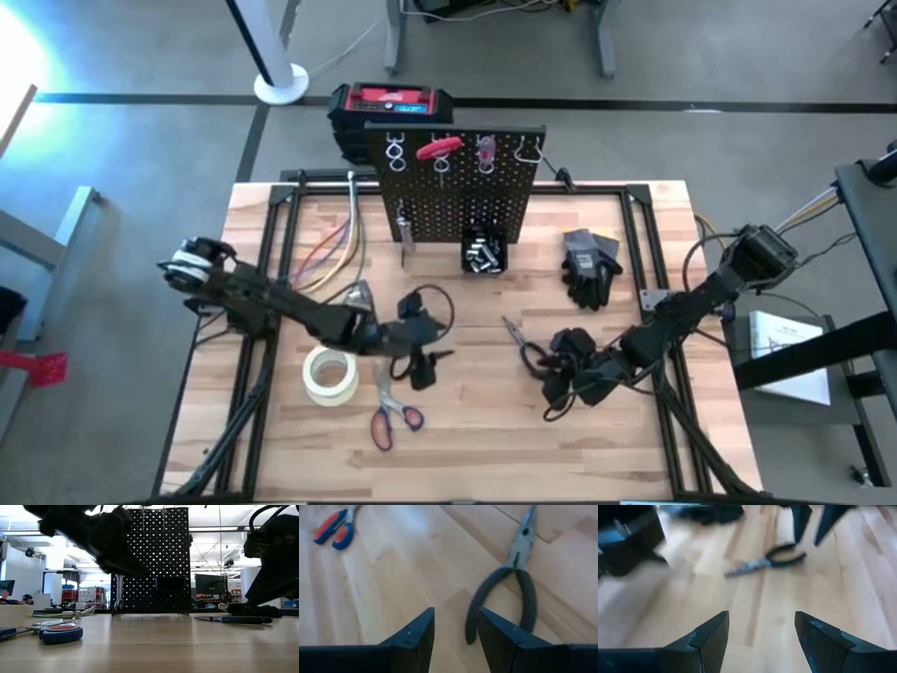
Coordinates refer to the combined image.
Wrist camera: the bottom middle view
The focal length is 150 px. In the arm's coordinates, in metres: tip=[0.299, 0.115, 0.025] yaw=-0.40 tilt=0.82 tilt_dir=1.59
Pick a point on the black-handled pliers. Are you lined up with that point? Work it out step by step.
Black-handled pliers: pixel (528, 593)
Going straight down, the gripper lands at: (474, 620)
Offset right in the image ~ 0.047 m
Offset up in the image ~ 0.020 m
Image right, in the arm's axes = (cos(yaw), sin(yaw)) = (cos(-0.40), sin(-0.40)) = (0.921, -0.389)
Image up, in the arm's axes = (-sin(yaw), cos(yaw)) = (0.389, 0.921)
Move = offset right * image right + offset up * image up = 0.047 * (0.921, -0.389) + 0.020 * (0.389, 0.921) = (0.051, 0.000) m
New position = tip + move = (0.299, 0.115) + (0.051, 0.000) = (0.350, 0.115) m
Distance to move = sqrt(0.051**2 + 0.000**2) = 0.051 m
Lined up (within 0.02 m)? 0.051 >= 0.02, so no
